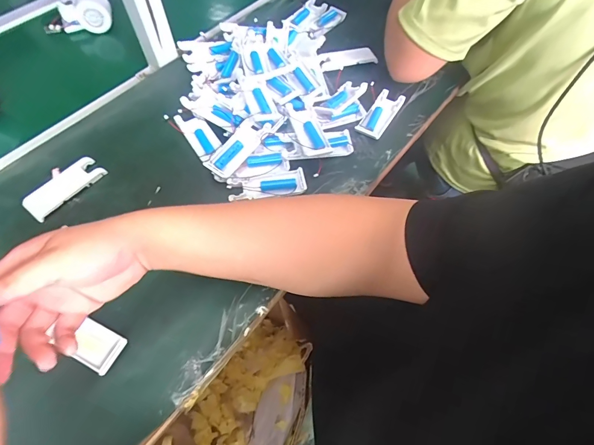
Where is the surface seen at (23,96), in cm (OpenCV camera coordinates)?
(-57.9, -26.7, 72.1)

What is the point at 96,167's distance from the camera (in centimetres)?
48.2

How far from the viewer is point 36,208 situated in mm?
449

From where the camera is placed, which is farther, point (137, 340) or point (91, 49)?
point (91, 49)

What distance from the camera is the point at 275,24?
639 millimetres

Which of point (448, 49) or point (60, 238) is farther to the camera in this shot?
point (448, 49)

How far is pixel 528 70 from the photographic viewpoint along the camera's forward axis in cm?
48.0

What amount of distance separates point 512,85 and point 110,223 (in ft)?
1.857

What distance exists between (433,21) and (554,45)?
159mm

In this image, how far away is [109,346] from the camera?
14.48 inches

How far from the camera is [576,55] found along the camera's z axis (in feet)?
1.454

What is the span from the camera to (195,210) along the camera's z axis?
1.134 feet

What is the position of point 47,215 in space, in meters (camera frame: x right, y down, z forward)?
(-0.328, -0.010, 0.448)

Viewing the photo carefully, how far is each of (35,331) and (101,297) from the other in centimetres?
5.6

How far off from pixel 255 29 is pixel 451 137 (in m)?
0.421

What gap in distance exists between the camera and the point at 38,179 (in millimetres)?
473

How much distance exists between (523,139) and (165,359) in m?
0.619

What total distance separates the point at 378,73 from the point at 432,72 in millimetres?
102

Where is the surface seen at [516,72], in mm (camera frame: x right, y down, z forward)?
(315, -216, 490)

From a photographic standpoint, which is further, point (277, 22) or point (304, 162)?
point (277, 22)

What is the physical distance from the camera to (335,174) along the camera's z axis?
0.489 metres

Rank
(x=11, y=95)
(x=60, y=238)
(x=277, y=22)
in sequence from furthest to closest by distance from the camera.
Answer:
(x=11, y=95) > (x=277, y=22) > (x=60, y=238)

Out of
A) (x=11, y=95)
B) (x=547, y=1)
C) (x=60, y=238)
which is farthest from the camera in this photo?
(x=11, y=95)
